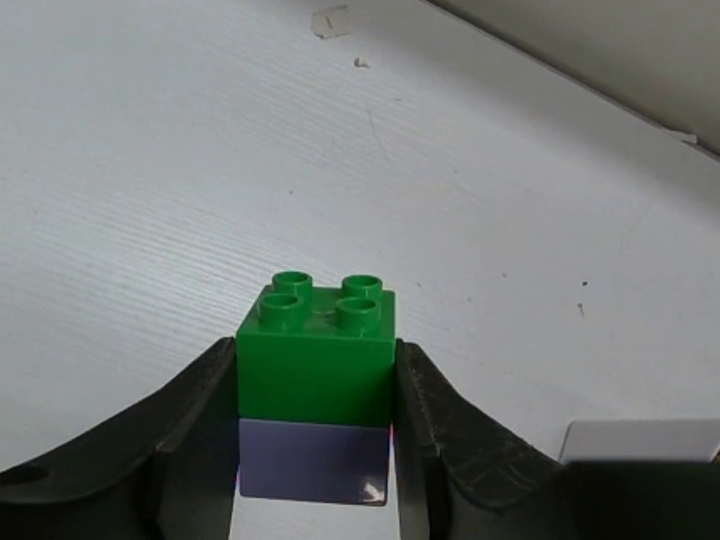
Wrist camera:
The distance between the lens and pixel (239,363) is 0.131 metres.
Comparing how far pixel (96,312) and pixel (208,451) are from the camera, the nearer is pixel (208,451).
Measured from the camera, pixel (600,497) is 0.037 metres away.
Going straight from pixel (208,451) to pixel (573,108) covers 0.469 metres.
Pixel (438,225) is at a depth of 0.451 metres.
